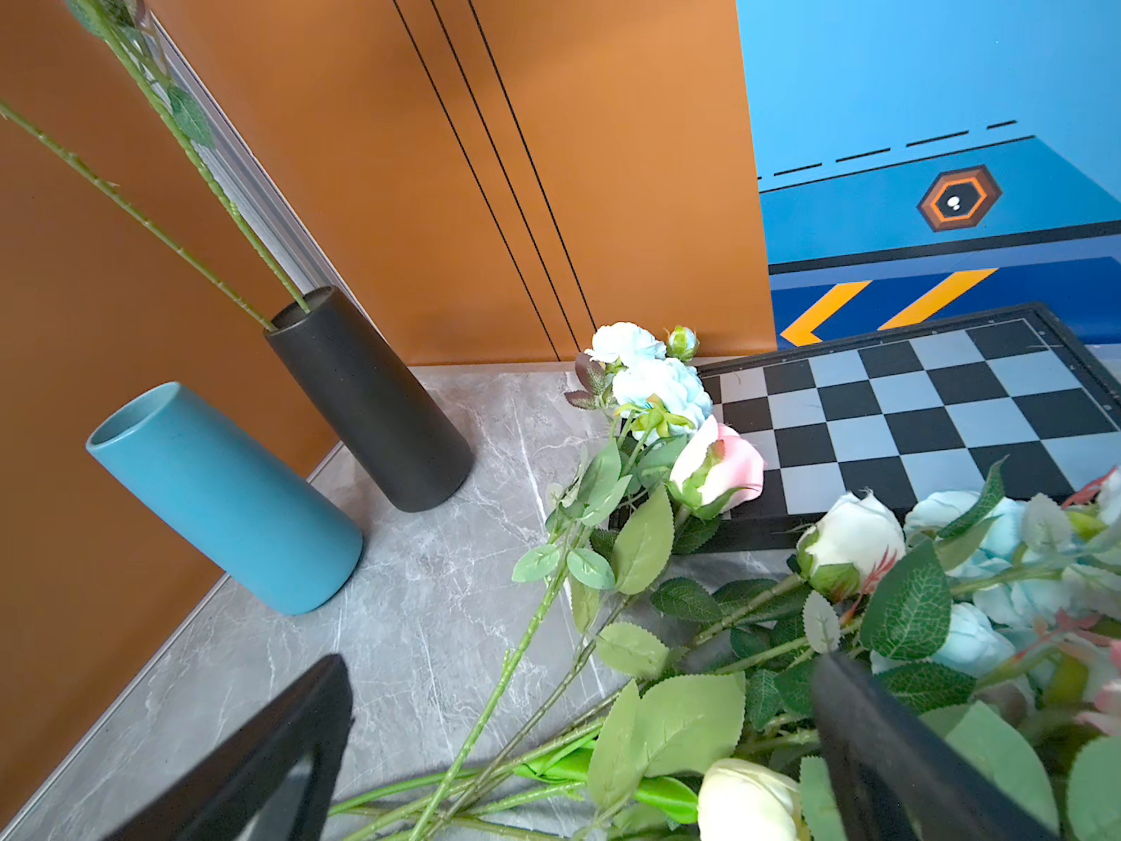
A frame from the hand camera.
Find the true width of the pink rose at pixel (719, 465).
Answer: 5.1cm
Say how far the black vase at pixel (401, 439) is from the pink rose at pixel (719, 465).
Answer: 29.1cm
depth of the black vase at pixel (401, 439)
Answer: 43.8cm
